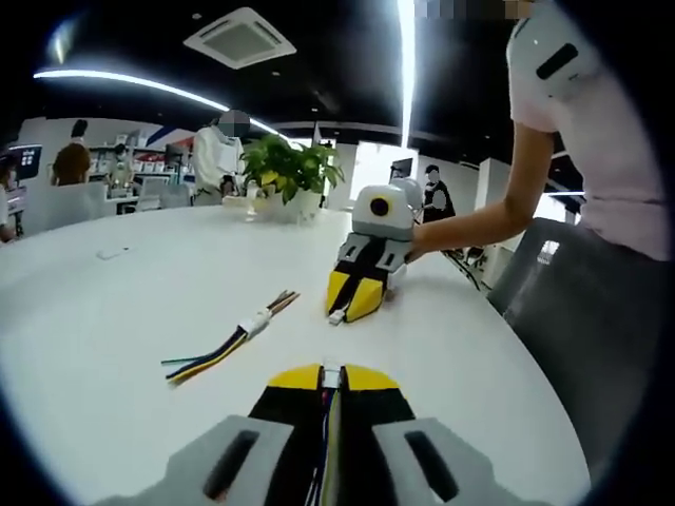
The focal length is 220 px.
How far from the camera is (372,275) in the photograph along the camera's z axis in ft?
0.73

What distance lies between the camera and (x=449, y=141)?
4045 millimetres

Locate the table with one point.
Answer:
(128, 307)

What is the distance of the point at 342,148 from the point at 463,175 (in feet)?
10.78

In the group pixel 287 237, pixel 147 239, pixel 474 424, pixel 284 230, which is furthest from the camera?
pixel 284 230

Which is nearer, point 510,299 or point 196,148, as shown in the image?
point 510,299

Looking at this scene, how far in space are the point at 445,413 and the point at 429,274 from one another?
12.73 inches

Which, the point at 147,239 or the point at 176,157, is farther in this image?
the point at 176,157

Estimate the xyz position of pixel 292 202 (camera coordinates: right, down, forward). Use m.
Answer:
(-0.145, -0.204, 0.735)

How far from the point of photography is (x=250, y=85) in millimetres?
2900

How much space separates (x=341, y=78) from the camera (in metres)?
2.67

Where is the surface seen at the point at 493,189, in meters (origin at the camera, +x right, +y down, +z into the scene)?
(3.746, -1.737, 4.075)

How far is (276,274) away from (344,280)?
4.08 inches

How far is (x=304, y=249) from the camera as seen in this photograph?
1.431ft

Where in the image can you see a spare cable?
(224, 343)

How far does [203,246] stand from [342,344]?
1.052 ft

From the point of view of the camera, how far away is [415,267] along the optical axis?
1.402 feet

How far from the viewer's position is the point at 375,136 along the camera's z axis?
16.343 ft

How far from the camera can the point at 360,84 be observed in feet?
9.19

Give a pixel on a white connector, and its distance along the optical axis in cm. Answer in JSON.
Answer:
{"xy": [331, 375], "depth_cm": 11.5}
